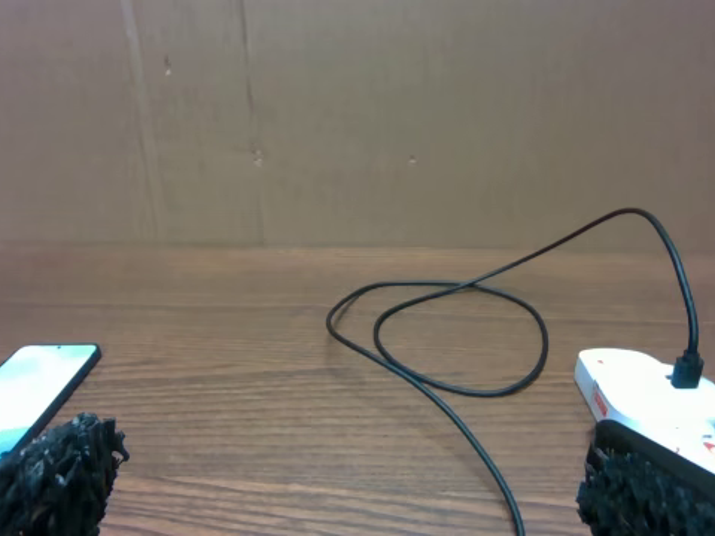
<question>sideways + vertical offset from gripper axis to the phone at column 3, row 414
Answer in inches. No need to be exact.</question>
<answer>10 in to the left, 7 in down.</answer>
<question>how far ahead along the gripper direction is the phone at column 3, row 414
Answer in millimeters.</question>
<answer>201 mm.</answer>
